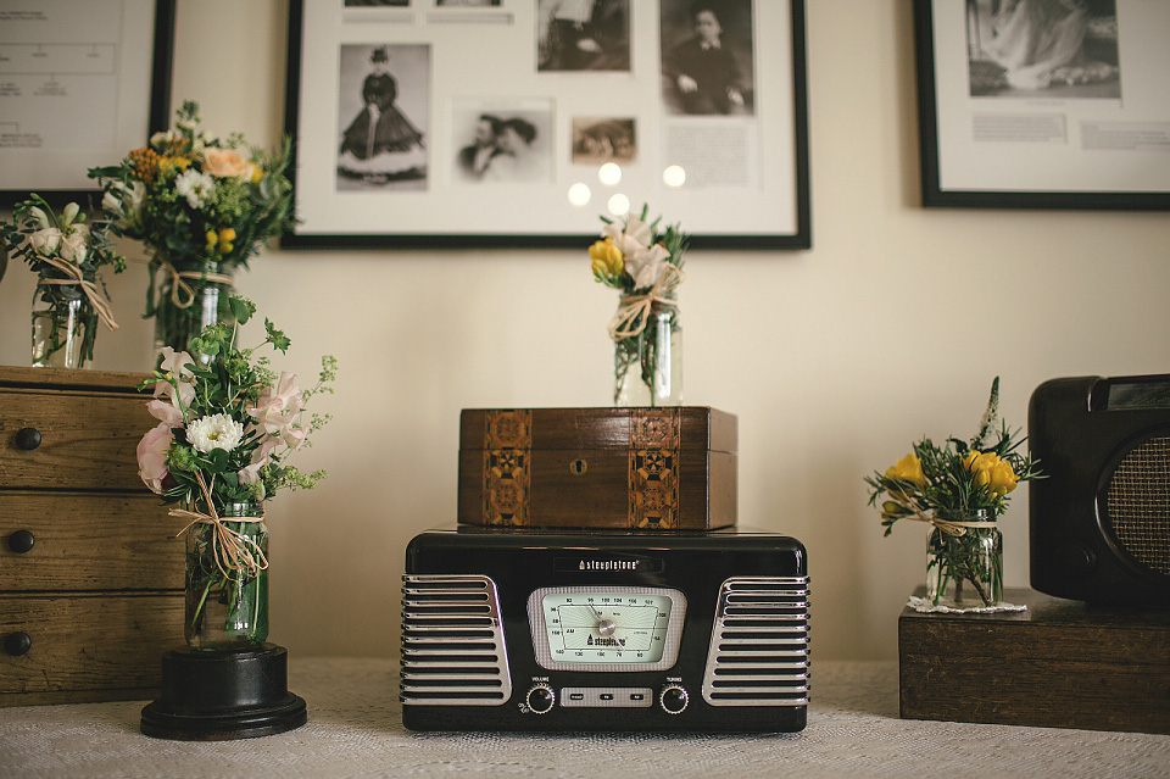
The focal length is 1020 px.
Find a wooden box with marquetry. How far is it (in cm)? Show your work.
Location: (597, 467)
Endpoints: (461, 467), (734, 467)
Size in the image = 734 - 461 = 273 px
True size ≈ 24.7 cm
Distance from the camera = focal length × true size / size in the image = 1020 × 24.7 / 273 = 92.3 cm
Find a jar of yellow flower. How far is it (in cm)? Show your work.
Location: (958, 506)
Endpoints: (951, 606), (997, 377)
Size in the image = √((997 - 951)² + (606 - 377)²) = 234 px
True size ≈ 21.4 cm
Distance from the camera = focal length × true size / size in the image = 1020 × 21.4 / 234 = 93.3 cm
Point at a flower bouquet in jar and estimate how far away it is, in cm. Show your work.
Location: (228, 468)
Endpoints: (221, 646), (233, 298)
Size in the image = √((233 - 221)² + (646 - 298)²) = 348 px
True size ≈ 30.1 cm
Distance from the camera = focal length × true size / size in the image = 1020 × 30.1 / 348 = 88.2 cm
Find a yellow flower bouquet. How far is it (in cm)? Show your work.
Location: (196, 217)
Endpoints: (174, 349), (196, 105)
Size in the image = √((196 - 174)² + (349 - 105)²) = 245 px
True size ≈ 25.7 cm
Distance from the camera = focal length × true size / size in the image = 1020 × 25.7 / 245 = 107.0 cm
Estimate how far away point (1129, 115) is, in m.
1.18
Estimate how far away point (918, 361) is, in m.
1.18
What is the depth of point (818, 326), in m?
1.18
